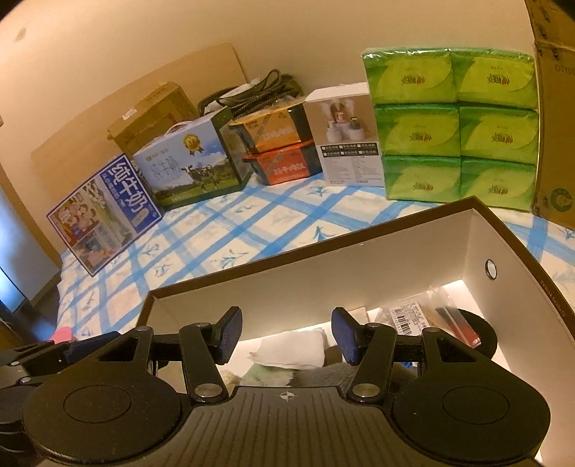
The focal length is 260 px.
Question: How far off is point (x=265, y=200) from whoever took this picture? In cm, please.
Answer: I'd say 56.9cm.

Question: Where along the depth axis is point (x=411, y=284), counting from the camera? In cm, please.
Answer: About 26.5cm.

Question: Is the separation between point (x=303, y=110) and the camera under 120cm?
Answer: Yes

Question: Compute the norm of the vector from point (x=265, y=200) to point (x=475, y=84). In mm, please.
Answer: Around 457mm, point to point.

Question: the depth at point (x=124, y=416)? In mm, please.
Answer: Roughly 42mm from the viewpoint.

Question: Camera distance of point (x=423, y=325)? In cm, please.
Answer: I'd estimate 20.9cm.

